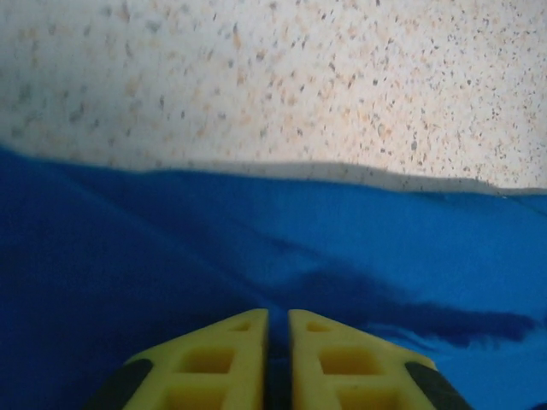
Q1. Would you say the t-shirt seen at (385, 256) is left or right of the gripper?
A1. right

Q2. Along the approach direction, how far must the gripper still advance to reach the t-shirt seen at (385, 256) in inches?
A2. 2.3in

